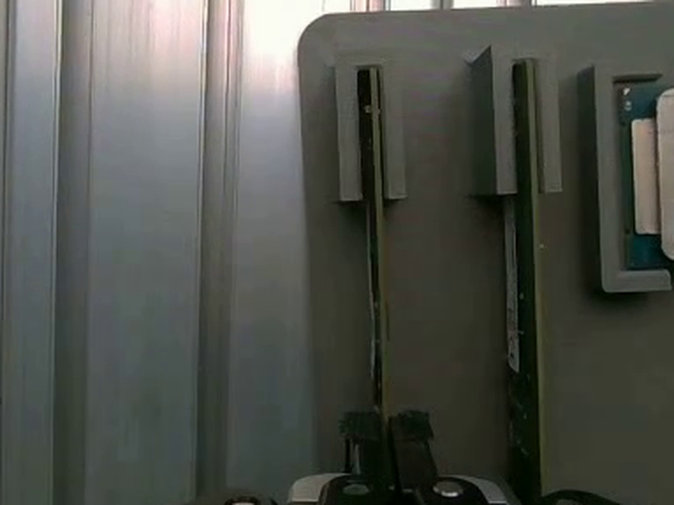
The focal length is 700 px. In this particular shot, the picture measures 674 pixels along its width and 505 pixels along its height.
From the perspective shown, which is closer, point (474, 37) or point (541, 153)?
point (541, 153)

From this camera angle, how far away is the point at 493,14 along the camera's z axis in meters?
0.180

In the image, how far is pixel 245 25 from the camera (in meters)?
0.185

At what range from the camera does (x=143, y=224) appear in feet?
0.621

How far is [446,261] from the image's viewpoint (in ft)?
0.598

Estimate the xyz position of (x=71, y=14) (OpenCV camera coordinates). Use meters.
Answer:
(-0.073, -0.065, 0.186)

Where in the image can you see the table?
(127,224)

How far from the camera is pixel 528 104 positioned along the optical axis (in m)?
0.157

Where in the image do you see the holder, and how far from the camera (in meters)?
(454, 331), 0.183 meters

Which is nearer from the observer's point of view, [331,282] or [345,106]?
[345,106]

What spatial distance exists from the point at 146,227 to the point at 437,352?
0.085 meters

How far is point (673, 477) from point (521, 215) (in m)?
0.087

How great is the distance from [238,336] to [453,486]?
0.093 metres

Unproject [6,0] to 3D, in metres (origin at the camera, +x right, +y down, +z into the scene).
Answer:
(-0.091, -0.069, 0.185)

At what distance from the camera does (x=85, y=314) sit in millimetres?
191

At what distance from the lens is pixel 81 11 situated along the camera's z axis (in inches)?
7.31

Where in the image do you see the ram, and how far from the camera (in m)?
[373,263], 0.172 m

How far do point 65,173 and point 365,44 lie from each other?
8.9cm

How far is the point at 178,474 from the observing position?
0.194 meters
